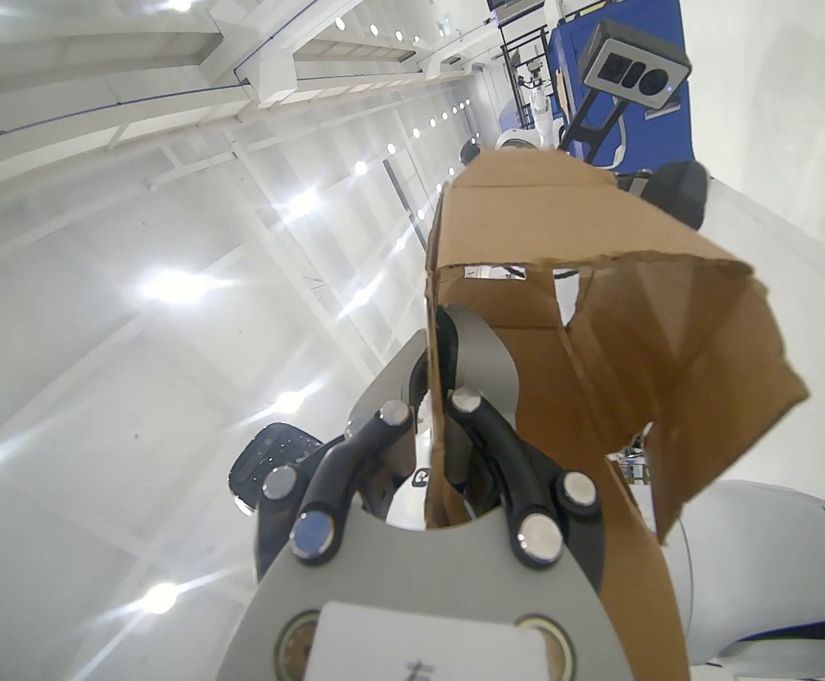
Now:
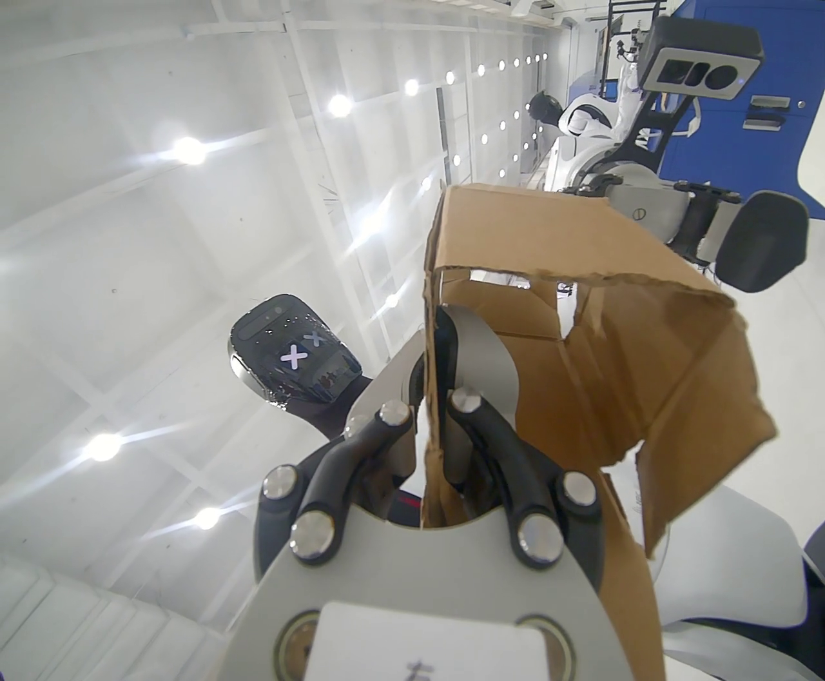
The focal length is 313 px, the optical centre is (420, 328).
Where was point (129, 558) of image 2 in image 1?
out of view
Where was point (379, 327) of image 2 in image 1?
hidden
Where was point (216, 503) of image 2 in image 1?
hidden
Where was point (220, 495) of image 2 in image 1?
hidden
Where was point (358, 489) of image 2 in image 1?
on the gripper
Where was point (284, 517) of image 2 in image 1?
on the gripper
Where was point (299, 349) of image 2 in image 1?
hidden
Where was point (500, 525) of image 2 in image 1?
on the gripper
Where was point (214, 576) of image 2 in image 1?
out of view
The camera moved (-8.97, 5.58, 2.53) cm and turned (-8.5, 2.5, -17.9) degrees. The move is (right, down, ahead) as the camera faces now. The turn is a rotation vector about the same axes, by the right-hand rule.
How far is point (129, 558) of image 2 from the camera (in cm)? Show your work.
Match in image 1: out of view, so can't triangulate
Depth ≈ 316.0 cm
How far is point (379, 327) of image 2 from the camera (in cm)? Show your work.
Match in image 1: hidden, so can't triangulate
Depth ≈ 520.1 cm
